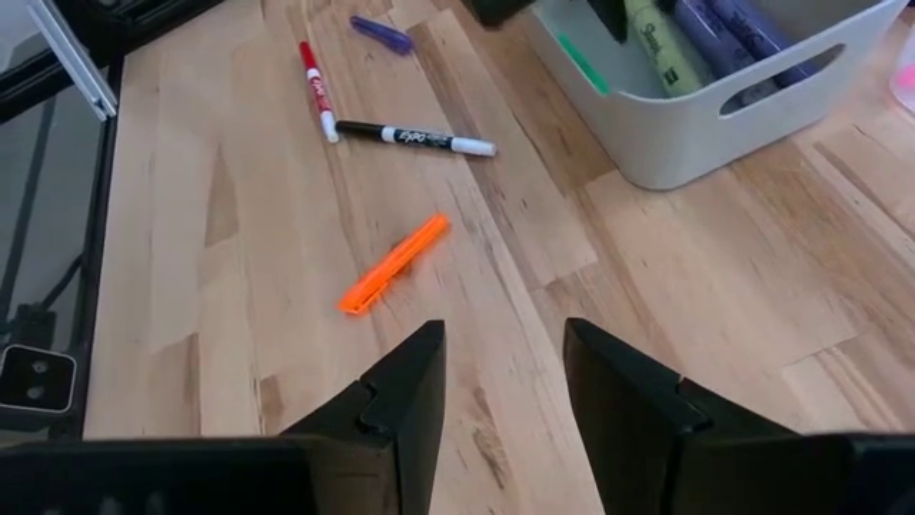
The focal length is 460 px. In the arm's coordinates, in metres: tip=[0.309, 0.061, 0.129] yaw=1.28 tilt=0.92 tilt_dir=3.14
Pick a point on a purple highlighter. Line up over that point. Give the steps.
Purple highlighter: pixel (395, 40)
Where the gripper would land: (588, 427)
Offset right in the image ≈ -0.119 m
Offset up in the image ≈ 0.321 m
Image right, in the arm's axes = (cos(yaw), sin(yaw)) = (cos(1.28), sin(1.28)) = (0.287, 0.958)
Image up, in the arm's axes = (-sin(yaw), cos(yaw)) = (-0.958, 0.287)
Move = offset right × image right + offset up × image up = -0.119 × (0.287, 0.958) + 0.321 × (-0.958, 0.287) = (-0.342, -0.022) m
Goal = tip + move = (0.309, 0.061) + (-0.342, -0.022) = (-0.033, 0.039) m
Length of the move = √((-0.342)² + (-0.022)²) = 0.343 m
Lined up before moving (within 0.02 m)? 0.343 ≥ 0.02, so no
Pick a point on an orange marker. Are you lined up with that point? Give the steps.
Orange marker: pixel (369, 286)
Where the gripper would land: (588, 427)
Offset right in the image ≈ -0.119 m
Offset up in the image ≈ 0.087 m
Image right, in the arm's axes = (cos(yaw), sin(yaw)) = (cos(1.28), sin(1.28)) = (0.287, 0.958)
Image up, in the arm's axes = (-sin(yaw), cos(yaw)) = (-0.958, 0.287)
Move = offset right × image right + offset up × image up = -0.119 × (0.287, 0.958) + 0.087 × (-0.958, 0.287) = (-0.117, -0.089) m
Goal = tip + move = (0.309, 0.061) + (-0.117, -0.089) = (0.192, -0.028) m
Length of the move = √((-0.117)² + (-0.089)²) = 0.147 m
Lined up (within 0.02 m)? 0.147 ≥ 0.02, so no
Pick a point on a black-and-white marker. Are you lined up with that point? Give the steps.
Black-and-white marker: pixel (392, 135)
Where the gripper would land: (588, 427)
Offset right in the image ≈ -0.111 m
Offset up in the image ≈ 0.208 m
Image right, in the arm's axes = (cos(yaw), sin(yaw)) = (cos(1.28), sin(1.28)) = (0.287, 0.958)
Image up, in the arm's axes = (-sin(yaw), cos(yaw)) = (-0.958, 0.287)
Move = offset right × image right + offset up × image up = -0.111 × (0.287, 0.958) + 0.208 × (-0.958, 0.287) = (-0.231, -0.047) m
Goal = tip + move = (0.309, 0.061) + (-0.231, -0.047) = (0.078, 0.014) m
Length of the move = √((-0.231)² + (-0.047)²) = 0.236 m
Lined up (within 0.02 m)? 0.236 ≥ 0.02, so no
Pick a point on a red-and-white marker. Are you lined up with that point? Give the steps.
Red-and-white marker: pixel (329, 123)
Where the gripper would land: (588, 427)
Offset right in the image ≈ -0.169 m
Offset up in the image ≈ 0.237 m
Image right, in the arm's axes = (cos(yaw), sin(yaw)) = (cos(1.28), sin(1.28)) = (0.287, 0.958)
Image up, in the arm's axes = (-sin(yaw), cos(yaw)) = (-0.958, 0.287)
Move = offset right × image right + offset up × image up = -0.169 × (0.287, 0.958) + 0.237 × (-0.958, 0.287) = (-0.276, -0.094) m
Goal = tip + move = (0.309, 0.061) + (-0.276, -0.094) = (0.033, -0.033) m
Length of the move = √((-0.276)² + (-0.094)²) = 0.292 m
Lined up (within 0.02 m)? 0.292 ≥ 0.02, so no
